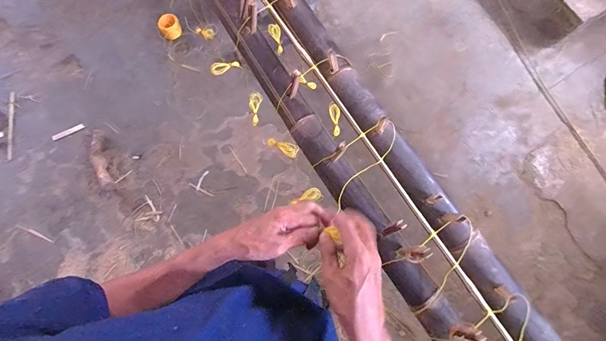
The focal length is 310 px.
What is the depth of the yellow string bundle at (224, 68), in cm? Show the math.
Opposite edges: (209, 69), (241, 67)
True size ≈ 9.8 cm
Apparent size = √((241 - 209)² + (69 - 67)²) = 32 px
Depth = focal length × true size / apparent size = 310 × 9.8 / 32 = 94.9 cm
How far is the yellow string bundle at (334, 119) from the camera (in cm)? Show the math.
Opposite edges: (332, 101), (339, 135)
True size ≈ 9.9 cm
Apparent size = √((339 - 332)² + (135 - 101)²) = 35 px
Depth = focal length × true size / apparent size = 310 × 9.9 / 35 = 87.7 cm
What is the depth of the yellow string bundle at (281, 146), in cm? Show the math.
Opposite edges: (268, 139), (297, 153)
True size ≈ 8.6 cm
Apparent size = √((297 - 268)² + (153 - 139)²) = 32 px
Depth = focal length × true size / apparent size = 310 × 8.6 / 32 = 83.3 cm
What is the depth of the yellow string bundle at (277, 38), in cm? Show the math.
Opposite edges: (268, 24), (281, 54)
True size ≈ 10.4 cm
Apparent size = √((281 - 268)² + (54 - 24)²) = 33 px
Depth = focal length × true size / apparent size = 310 × 10.4 / 33 = 97.7 cm
